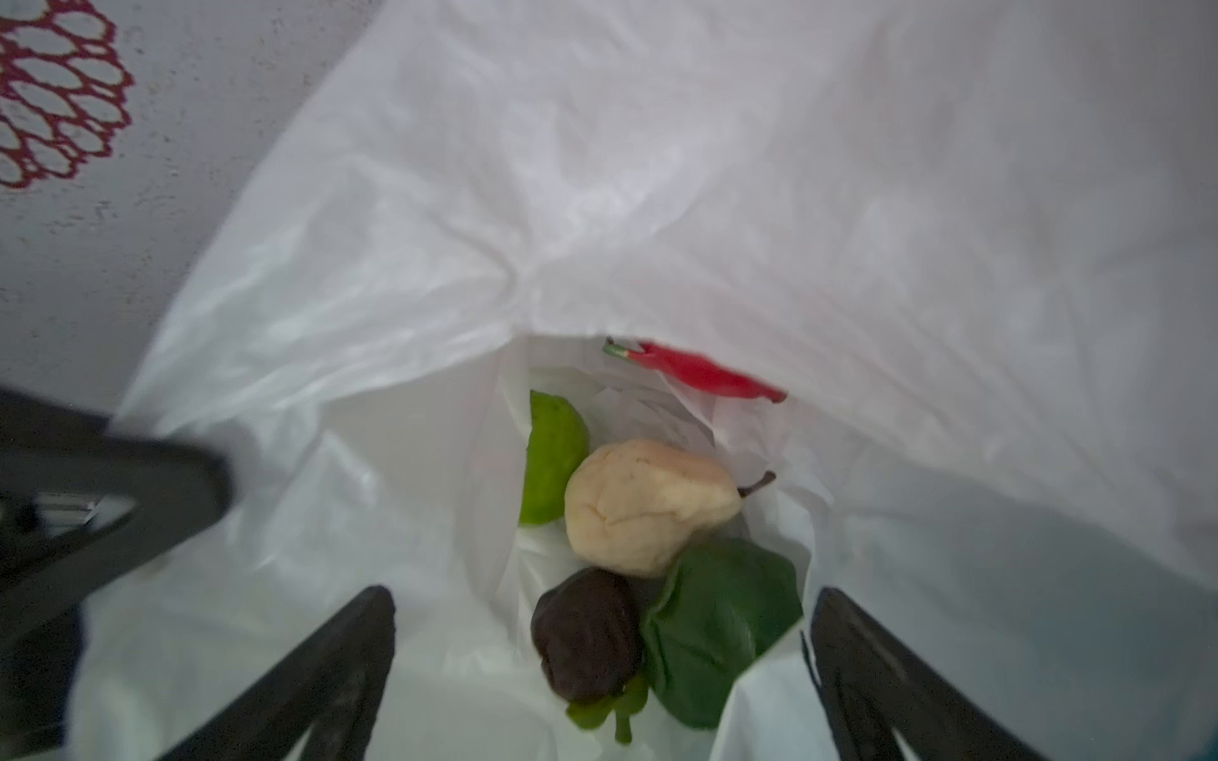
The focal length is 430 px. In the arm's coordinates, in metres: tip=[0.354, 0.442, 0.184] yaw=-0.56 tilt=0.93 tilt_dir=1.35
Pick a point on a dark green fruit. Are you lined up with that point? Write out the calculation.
Dark green fruit: at (719, 626)
Going straight down, the gripper lands at: (700, 584)
Gap right in the picture ≈ 0.007 m
Gap up in the picture ≈ -0.015 m
Picture right, in the arm's axes = (cos(yaw), sin(yaw)) = (cos(-0.56), sin(-0.56)) = (0.847, -0.531)
Picture up, in the arm's axes = (-sin(yaw), cos(yaw)) = (0.531, 0.847)
Move = gap right × picture right + gap up × picture up = 0.007 × (0.847, -0.531) + (-0.015) × (0.531, 0.847) = (-0.002, -0.016) m
Target = tip + move = (0.354, 0.442) + (-0.002, -0.016) = (0.352, 0.426) m
Length of the move = √((-0.002)² + (-0.016)²) = 0.016 m
Lined up (within 0.02 m)? 0.016 < 0.02, so yes
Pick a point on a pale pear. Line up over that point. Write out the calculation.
Pale pear: at (649, 505)
Going straight down, the gripper lands at: (700, 584)
Gap right in the picture ≈ -0.019 m
Gap up in the picture ≈ 0.033 m
Picture right, in the arm's axes = (cos(yaw), sin(yaw)) = (cos(-0.56), sin(-0.56)) = (0.847, -0.531)
Picture up, in the arm's axes = (-sin(yaw), cos(yaw)) = (0.531, 0.847)
Move = gap right × picture right + gap up × picture up = -0.019 × (0.847, -0.531) + 0.033 × (0.531, 0.847) = (0.001, 0.038) m
Target = tip + move = (0.354, 0.442) + (0.001, 0.038) = (0.355, 0.480) m
Length of the move = √(0.001² + 0.038²) = 0.038 m
Lined up before the move (within 0.02 m)? 0.038 ≥ 0.02, so no
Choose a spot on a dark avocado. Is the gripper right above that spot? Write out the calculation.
Dark avocado: at (587, 636)
Going straight down, the gripper lands at: (700, 584)
Gap right in the picture ≈ -0.054 m
Gap up in the picture ≈ -0.021 m
Picture right, in the arm's axes = (cos(yaw), sin(yaw)) = (cos(-0.56), sin(-0.56)) = (0.847, -0.531)
Picture up, in the arm's axes = (-sin(yaw), cos(yaw)) = (0.531, 0.847)
Move = gap right × picture right + gap up × picture up = -0.054 × (0.847, -0.531) + (-0.021) × (0.531, 0.847) = (-0.057, 0.011) m
Target = tip + move = (0.354, 0.442) + (-0.057, 0.011) = (0.297, 0.453) m
Length of the move = √((-0.057)² + 0.011²) = 0.058 m
Lined up (within 0.02 m)? 0.058 ≥ 0.02, so no
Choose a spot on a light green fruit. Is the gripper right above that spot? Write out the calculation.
Light green fruit: at (554, 461)
Going straight down, the gripper lands at: (700, 584)
Gap right in the picture ≈ -0.077 m
Gap up in the picture ≈ 0.058 m
Picture right, in the arm's axes = (cos(yaw), sin(yaw)) = (cos(-0.56), sin(-0.56)) = (0.847, -0.531)
Picture up, in the arm's axes = (-sin(yaw), cos(yaw)) = (0.531, 0.847)
Move = gap right × picture right + gap up × picture up = -0.077 × (0.847, -0.531) + 0.058 × (0.531, 0.847) = (-0.034, 0.090) m
Target = tip + move = (0.354, 0.442) + (-0.034, 0.090) = (0.320, 0.532) m
Length of the move = √((-0.034)² + 0.090²) = 0.096 m
Lined up (within 0.02 m)? 0.096 ≥ 0.02, so no
